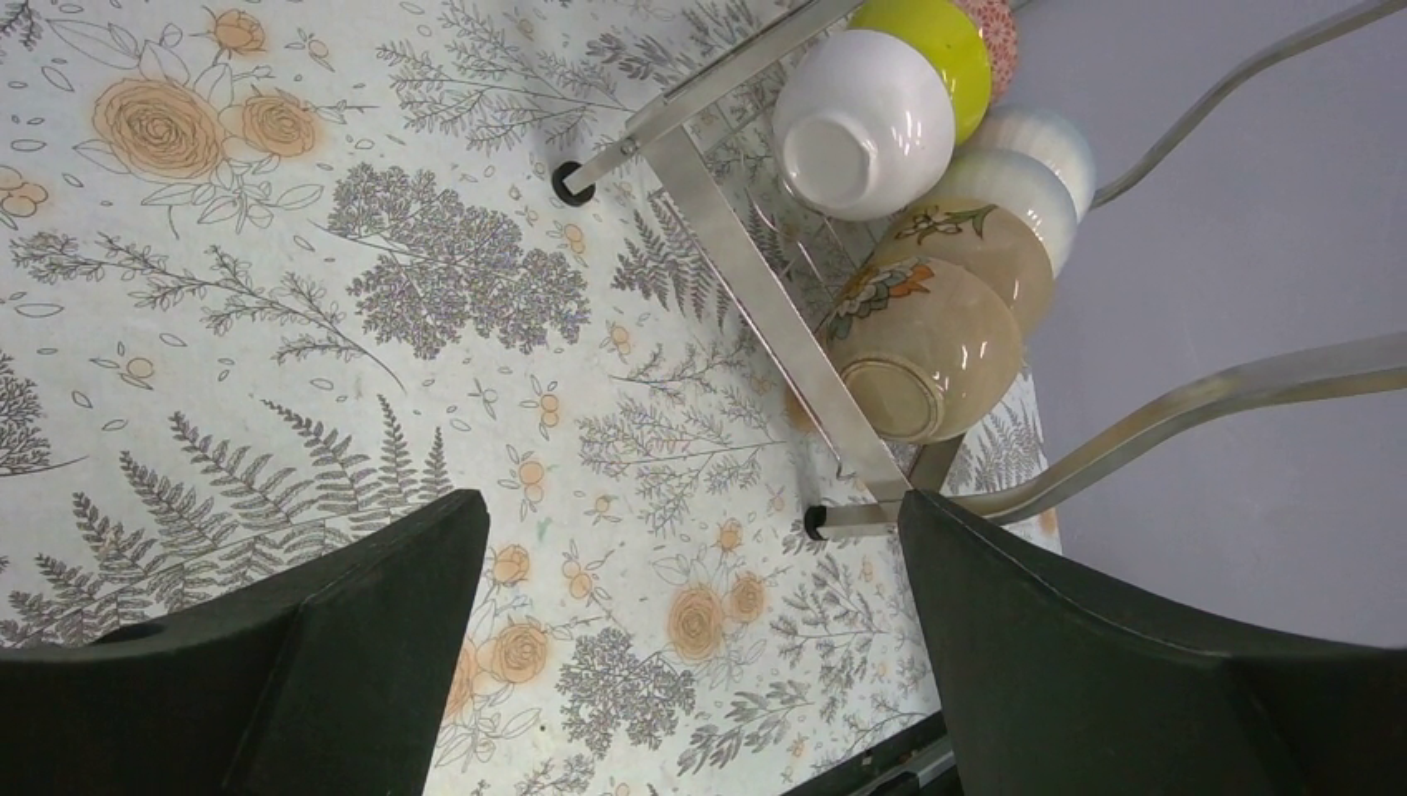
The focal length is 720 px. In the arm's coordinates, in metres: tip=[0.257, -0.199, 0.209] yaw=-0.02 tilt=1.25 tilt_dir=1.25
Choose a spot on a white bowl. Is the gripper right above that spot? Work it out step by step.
White bowl: pixel (861, 115)
Where the gripper would land: (378, 542)
Offset right in the image ≈ 0.184 m
Offset up in the image ≈ 0.230 m
Image right, in the arm's axes = (cos(yaw), sin(yaw)) = (cos(-0.02), sin(-0.02)) = (1.000, -0.020)
Image up, in the arm's axes = (-sin(yaw), cos(yaw)) = (0.020, 1.000)
Move = offset right × image right + offset up × image up = 0.184 × (1.000, -0.020) + 0.230 × (0.020, 1.000) = (0.189, 0.226) m
Target = tip + move = (0.257, -0.199) + (0.189, 0.226) = (0.446, 0.027) m
Distance to move = √(0.189² + 0.226²) = 0.295 m
Lined up (within 0.02 m)? 0.295 ≥ 0.02, so no
